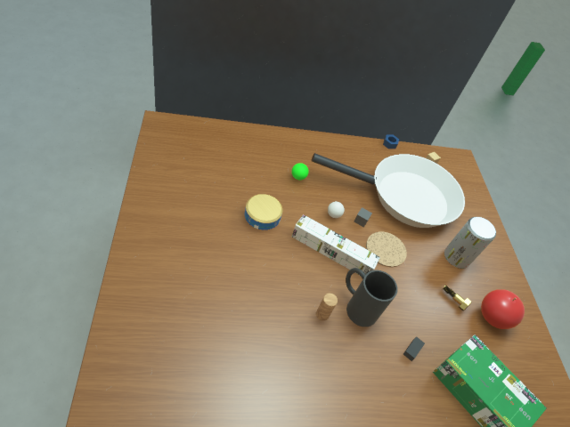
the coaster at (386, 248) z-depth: 105.4cm
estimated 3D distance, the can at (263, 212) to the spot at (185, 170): 23.4cm
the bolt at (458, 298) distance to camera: 98.4cm
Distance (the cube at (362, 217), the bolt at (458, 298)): 27.6cm
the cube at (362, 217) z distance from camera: 106.8cm
